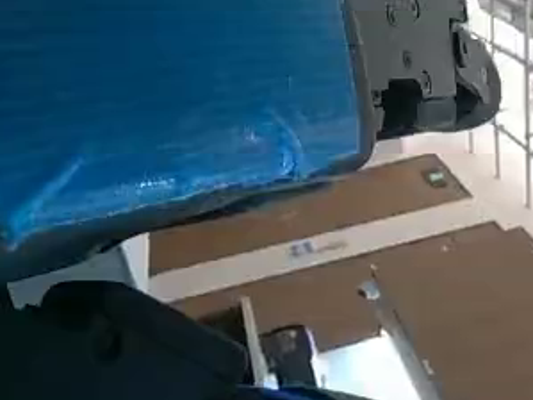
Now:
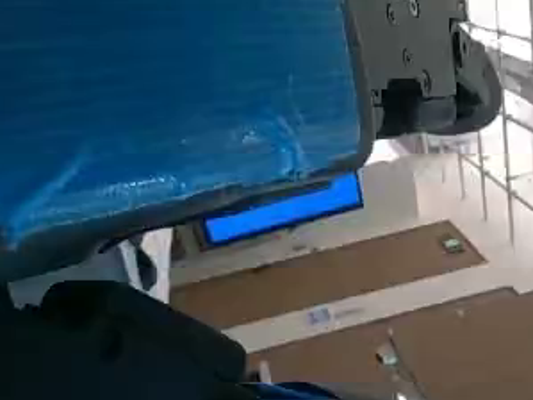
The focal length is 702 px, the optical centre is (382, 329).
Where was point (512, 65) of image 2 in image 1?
out of view
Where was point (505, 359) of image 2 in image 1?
[488, 296]
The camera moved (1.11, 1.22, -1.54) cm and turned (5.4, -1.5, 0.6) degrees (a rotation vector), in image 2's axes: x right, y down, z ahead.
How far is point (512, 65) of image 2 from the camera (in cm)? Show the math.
In image 1: out of view, so can't triangulate
Depth: about 445.0 cm
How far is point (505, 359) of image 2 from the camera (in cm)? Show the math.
In image 1: (488, 296)
Lens distortion: small
With the camera's turn undone = (488, 296) rotated by (-5.4, 1.5, -0.6) degrees = (507, 361)
Disparity in x = 507 - 505 = 2 px, too small to triangulate
Depth: about 337.3 cm
